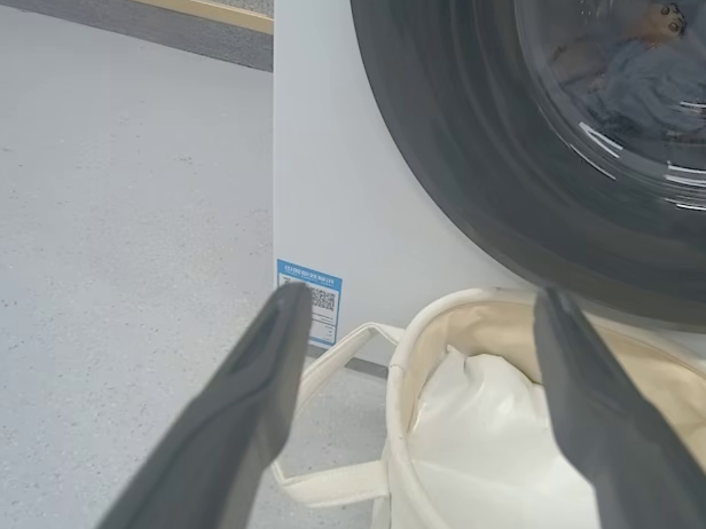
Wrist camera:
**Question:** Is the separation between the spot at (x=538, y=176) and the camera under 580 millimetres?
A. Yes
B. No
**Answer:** A.

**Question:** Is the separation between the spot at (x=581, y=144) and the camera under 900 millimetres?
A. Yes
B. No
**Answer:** A.

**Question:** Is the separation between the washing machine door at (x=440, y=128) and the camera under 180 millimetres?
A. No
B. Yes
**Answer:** A.

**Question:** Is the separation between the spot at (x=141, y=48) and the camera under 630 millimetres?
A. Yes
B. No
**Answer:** B.

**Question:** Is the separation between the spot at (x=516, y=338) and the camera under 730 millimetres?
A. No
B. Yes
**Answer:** B.

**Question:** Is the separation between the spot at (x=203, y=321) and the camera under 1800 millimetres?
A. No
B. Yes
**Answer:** B.

